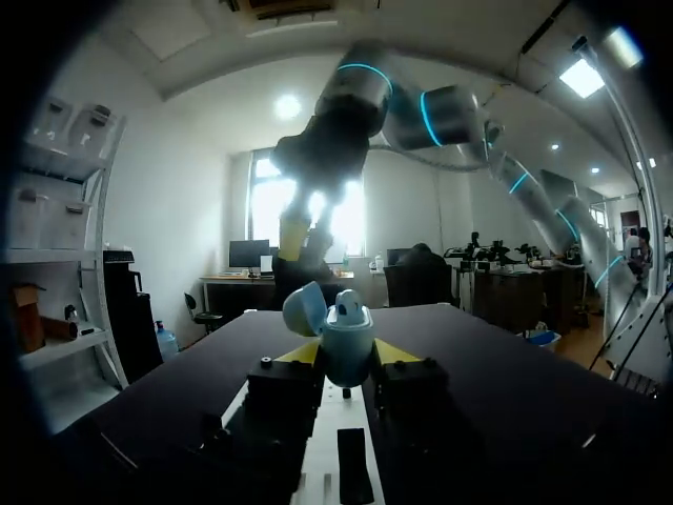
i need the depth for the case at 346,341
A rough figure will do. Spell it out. Ten centimetres.
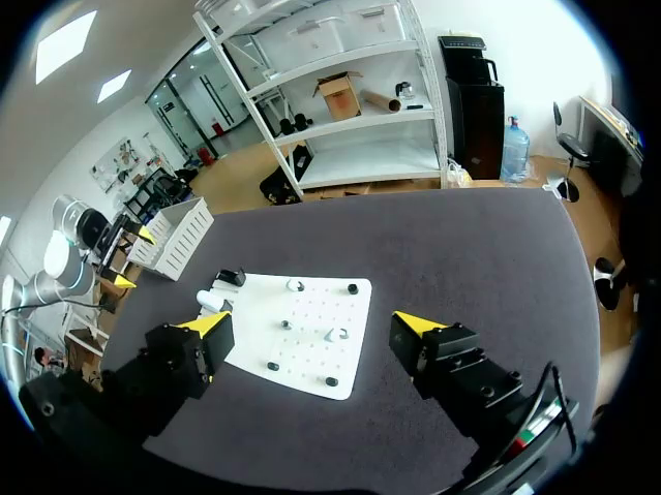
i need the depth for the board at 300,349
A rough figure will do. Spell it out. Twenty-six centimetres.
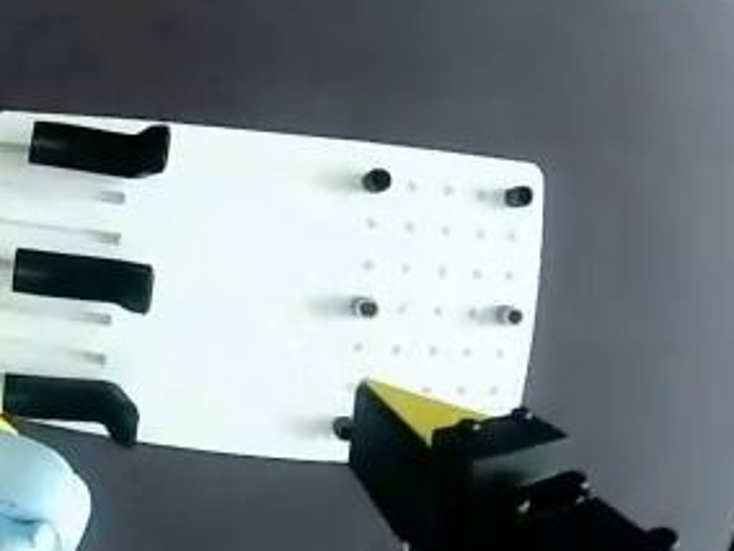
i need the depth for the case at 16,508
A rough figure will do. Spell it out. Ten centimetres.
